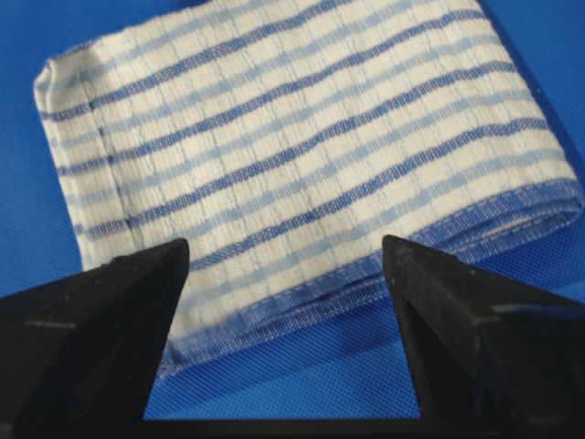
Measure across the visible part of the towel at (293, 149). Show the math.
Physical span ≈ 17.4 cm
Opposite edges: (73, 228), (515, 71)
Span in pixels = √((515 − 73)² + (228 − 71)²) = 469 px
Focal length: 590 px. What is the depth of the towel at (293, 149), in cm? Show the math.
Distance = focal length × physical span ÷ span in pixels = 590 × 17.4 ÷ 469 = 21.9 cm
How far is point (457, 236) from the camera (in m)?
0.202
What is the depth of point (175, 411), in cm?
21.5
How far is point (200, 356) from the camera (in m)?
0.211
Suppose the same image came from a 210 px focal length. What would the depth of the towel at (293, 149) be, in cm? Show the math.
Distance = focal length × physical span ÷ span in pixels = 210 × 17.4 ÷ 469 = 7.8 cm
